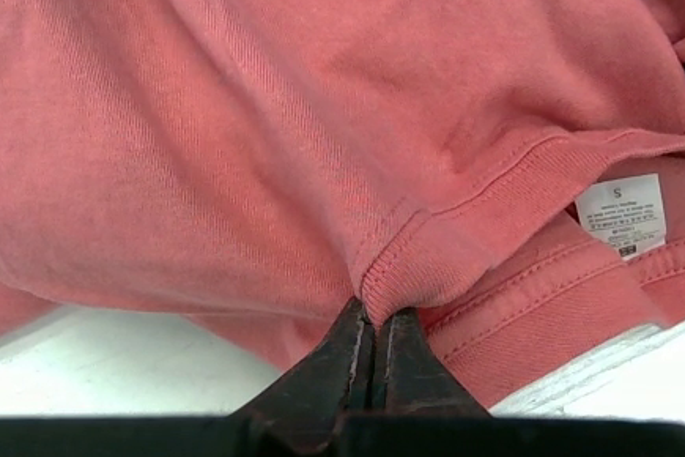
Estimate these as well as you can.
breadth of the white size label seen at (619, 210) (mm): 25
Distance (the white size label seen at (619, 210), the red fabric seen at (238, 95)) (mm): 118
